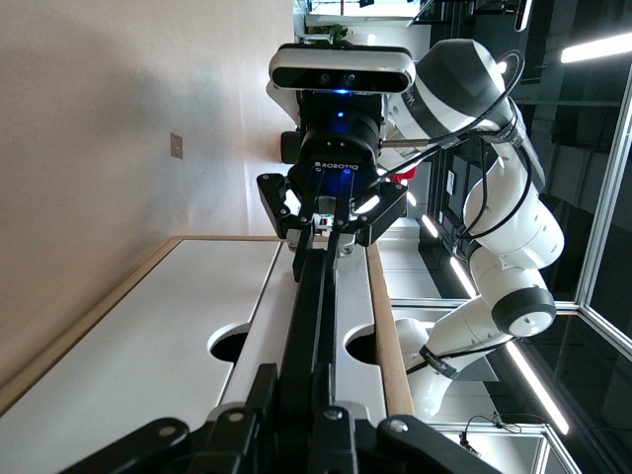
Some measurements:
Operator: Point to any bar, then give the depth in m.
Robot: (x=313, y=325), 0.174 m
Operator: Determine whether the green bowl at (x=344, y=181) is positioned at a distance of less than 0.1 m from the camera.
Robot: not in this picture
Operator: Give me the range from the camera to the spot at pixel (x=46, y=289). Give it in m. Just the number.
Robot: 0.221
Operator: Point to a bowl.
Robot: not in view
